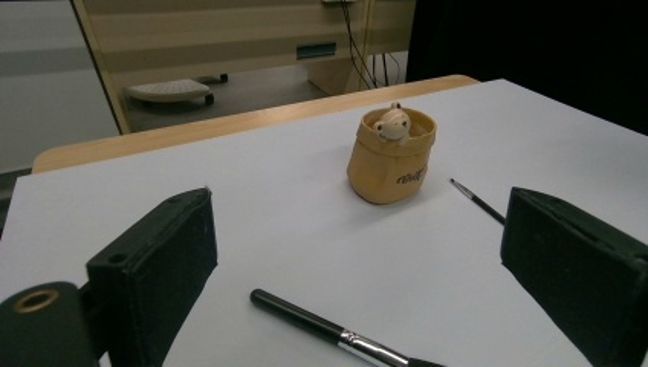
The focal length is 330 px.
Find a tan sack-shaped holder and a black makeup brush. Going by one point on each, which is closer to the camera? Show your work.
Tan sack-shaped holder: pixel (392, 159), depth ≈ 31.3 cm
Black makeup brush: pixel (336, 331), depth ≈ 22.5 cm
Depths: 22.5 < 31.3
Answer: black makeup brush
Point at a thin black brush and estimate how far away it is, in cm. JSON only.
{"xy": [477, 202], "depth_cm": 35.6}
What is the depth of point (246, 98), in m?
2.02
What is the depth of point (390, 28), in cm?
171.3
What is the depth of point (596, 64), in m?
1.05
